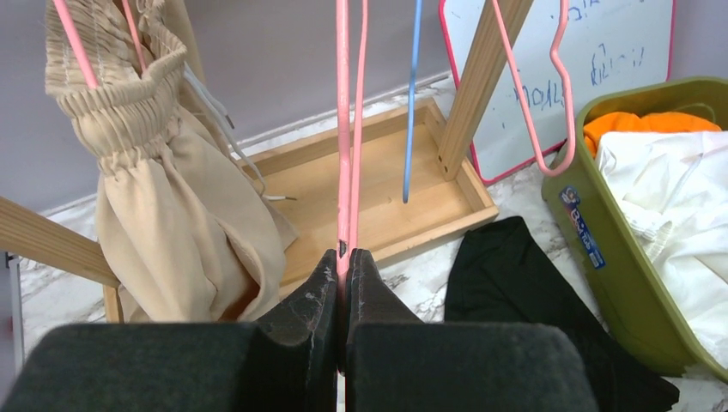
For this photo, is point [662, 36] or point [191, 312] closer to the camera?
A. point [191, 312]
B. point [662, 36]
-> A
Estimate the real-world distance between point [669, 38] and point [605, 395].
A. 407 mm
B. 596 mm
C. 278 mm
D. 874 mm
-> B
depth from camera for point [251, 132]
A. 1236 mm
B. 671 mm
C. 2277 mm
-> B
how far point [662, 36] from point [251, 132]
A. 729 mm
B. 1445 mm
C. 2864 mm
-> A
